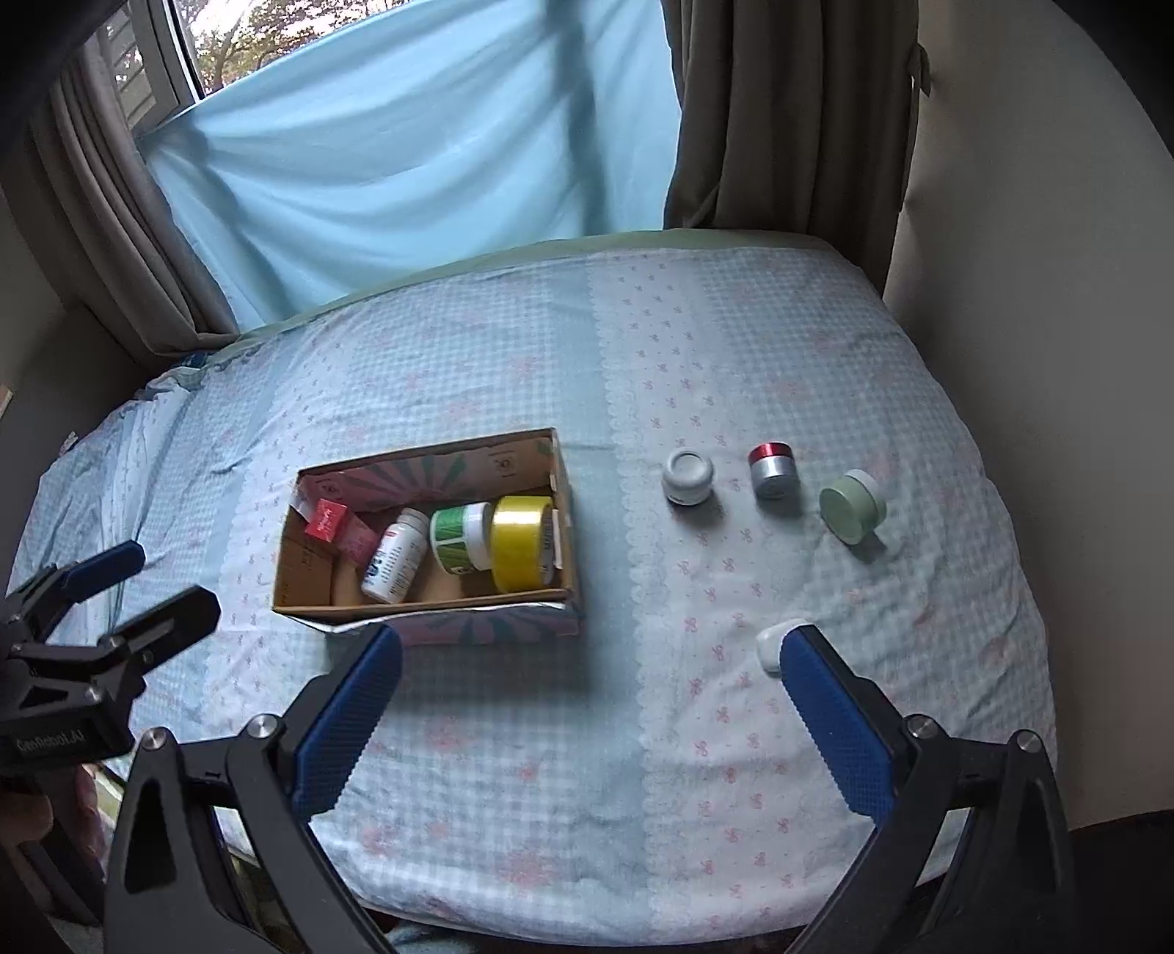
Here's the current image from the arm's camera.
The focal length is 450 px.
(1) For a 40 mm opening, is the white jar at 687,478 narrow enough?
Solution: No.
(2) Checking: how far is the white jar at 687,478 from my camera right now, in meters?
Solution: 0.447 m.
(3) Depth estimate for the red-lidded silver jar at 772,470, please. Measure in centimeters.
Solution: 43.5 cm.
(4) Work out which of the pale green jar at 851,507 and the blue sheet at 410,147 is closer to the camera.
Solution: The pale green jar.
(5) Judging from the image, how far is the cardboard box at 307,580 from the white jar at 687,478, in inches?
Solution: 17.0 in.
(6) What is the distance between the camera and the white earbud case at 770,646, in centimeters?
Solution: 38.7 cm.
